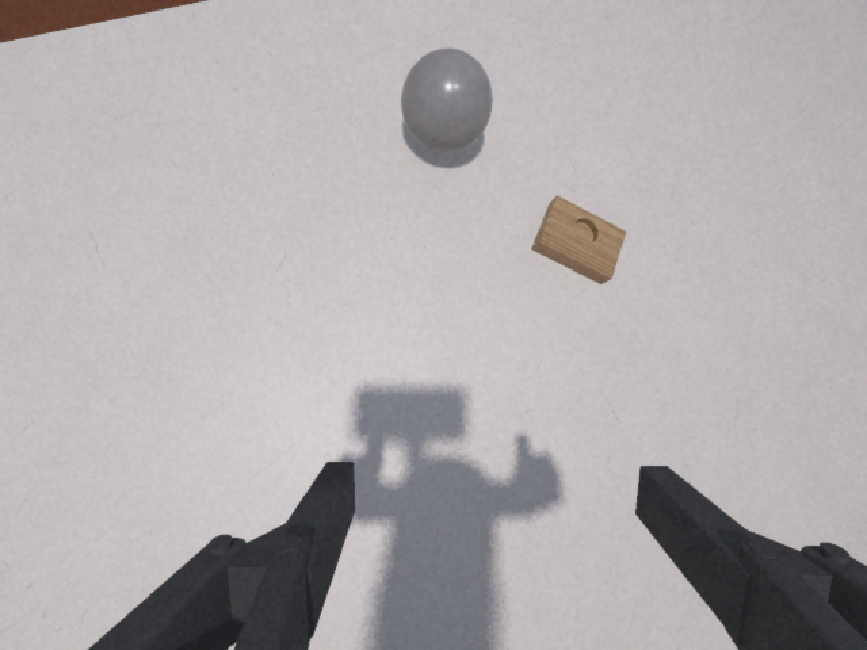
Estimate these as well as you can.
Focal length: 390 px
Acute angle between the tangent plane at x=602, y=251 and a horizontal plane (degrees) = 0
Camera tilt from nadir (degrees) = 18
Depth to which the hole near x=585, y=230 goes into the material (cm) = 0.7
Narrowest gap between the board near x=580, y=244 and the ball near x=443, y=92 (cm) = 8.1
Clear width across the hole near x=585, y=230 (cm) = 2.3
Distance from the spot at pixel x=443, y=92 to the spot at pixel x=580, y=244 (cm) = 15.8
